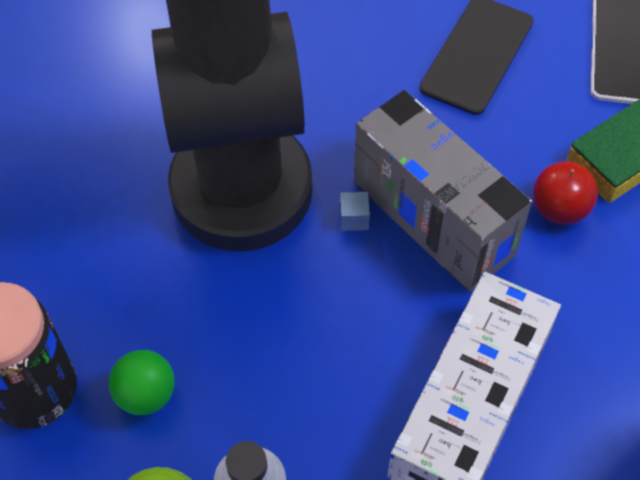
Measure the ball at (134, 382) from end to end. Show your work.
True size ≈ 5.5 cm
Edges: (109, 382), (174, 382)
Size in pixels = 174 - 109 = 65 px
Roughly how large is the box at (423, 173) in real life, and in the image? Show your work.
True size ≈ 19.3 cm
Edges: (364, 117), (512, 257)
Size in pixels = sqrt((512 - 364)^2 + (257 - 117)^2) = 204 px
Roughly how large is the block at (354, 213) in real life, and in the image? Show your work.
True size ≈ 3.6 cm
Edges: (354, 192), (354, 229)
Size in pixels = 229 - 192 = 37 px
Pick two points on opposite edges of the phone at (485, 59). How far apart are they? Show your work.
True size ≈ 7.4 cm
Edges: (447, 38), (506, 71)
Size in pixels = sqrt((506 - 447)^2 + (71 - 38)^2) = 68 px
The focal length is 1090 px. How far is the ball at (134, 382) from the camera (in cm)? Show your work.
Depth = focal length * true size / size in pixels = 1090 * 5.5 / 65 = 92.2 cm
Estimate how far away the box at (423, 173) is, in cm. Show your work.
Depth = focal length * true size / size in pixels = 1090 * 19.3 / 204 = 103.1 cm
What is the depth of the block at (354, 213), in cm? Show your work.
Depth = focal length * true size / size in pixels = 1090 * 3.6 / 37 = 106.1 cm
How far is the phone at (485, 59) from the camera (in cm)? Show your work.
Depth = focal length * true size / size in pixels = 1090 * 7.4 / 68 = 118.6 cm
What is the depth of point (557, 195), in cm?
102.4
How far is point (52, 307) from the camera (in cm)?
102.3
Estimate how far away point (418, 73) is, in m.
1.165
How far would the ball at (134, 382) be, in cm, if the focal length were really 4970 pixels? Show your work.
Depth = focal length * true size / size in pixels = 4970 * 5.5 / 65 = 420.5 cm
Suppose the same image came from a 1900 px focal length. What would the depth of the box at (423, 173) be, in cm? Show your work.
Depth = focal length * true size / size in pixels = 1900 * 19.3 / 204 = 179.8 cm
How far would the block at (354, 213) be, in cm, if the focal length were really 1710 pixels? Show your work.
Depth = focal length * true size / size in pixels = 1710 * 3.6 / 37 = 166.4 cm
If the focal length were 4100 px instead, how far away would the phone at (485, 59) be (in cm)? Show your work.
Depth = focal length * true size / size in pixels = 4100 * 7.4 / 68 = 446.2 cm
